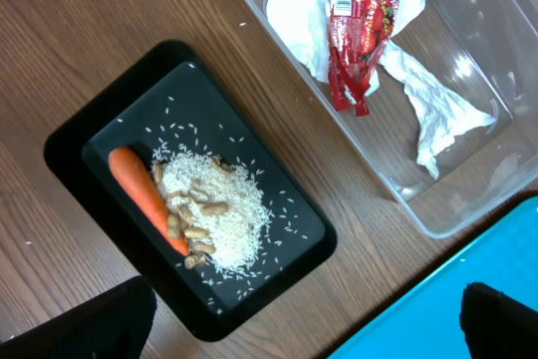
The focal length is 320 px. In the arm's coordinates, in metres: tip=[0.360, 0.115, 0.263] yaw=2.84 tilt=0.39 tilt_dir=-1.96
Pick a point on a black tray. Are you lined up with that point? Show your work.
Black tray: at (90, 140)
Where the gripper would land: (299, 194)
Offset right in the image ~ -0.233 m
Offset up in the image ~ 0.058 m
Image right, in the arm's axes = (cos(yaw), sin(yaw)) = (cos(2.84), sin(2.84)) = (-0.955, 0.297)
Image up, in the arm's axes = (-sin(yaw), cos(yaw)) = (-0.297, -0.955)
Move = offset right * image right + offset up * image up = -0.233 * (-0.955, 0.297) + 0.058 * (-0.297, -0.955) = (0.205, -0.125) m
Target = tip + move = (0.360, 0.115) + (0.205, -0.125) = (0.565, -0.010) m
Length of the move = sqrt(0.205**2 + (-0.125)**2) = 0.240 m
Lined up (within 0.02 m)? 0.240 >= 0.02, so no
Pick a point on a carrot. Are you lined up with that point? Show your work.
Carrot: at (145, 194)
Where the gripper would land: (299, 194)
Offset right in the image ~ -0.164 m
Offset up in the image ~ -0.001 m
Image right, in the arm's axes = (cos(yaw), sin(yaw)) = (cos(2.84), sin(2.84)) = (-0.955, 0.297)
Image up, in the arm's axes = (-sin(yaw), cos(yaw)) = (-0.297, -0.955)
Move = offset right * image right + offset up * image up = -0.164 * (-0.955, 0.297) + (-0.001) * (-0.297, -0.955) = (0.157, -0.048) m
Target = tip + move = (0.360, 0.115) + (0.157, -0.048) = (0.517, 0.067) m
Length of the move = sqrt(0.157**2 + (-0.048)**2) = 0.164 m
Lined up (within 0.02 m)? 0.164 >= 0.02, so no
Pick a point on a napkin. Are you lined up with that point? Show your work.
Napkin: at (438, 110)
Where the gripper would land: (299, 194)
Offset right in the image ~ 0.142 m
Offset up in the image ~ 0.091 m
Image right, in the arm's axes = (cos(yaw), sin(yaw)) = (cos(2.84), sin(2.84)) = (-0.955, 0.297)
Image up, in the arm's axes = (-sin(yaw), cos(yaw)) = (-0.297, -0.955)
Move = offset right * image right + offset up * image up = 0.142 * (-0.955, 0.297) + 0.091 * (-0.297, -0.955) = (-0.163, -0.045) m
Target = tip + move = (0.360, 0.115) + (-0.163, -0.045) = (0.197, 0.070) m
Length of the move = sqrt((-0.163)**2 + (-0.045)**2) = 0.169 m
Lined up (within 0.02 m)? 0.169 >= 0.02, so no
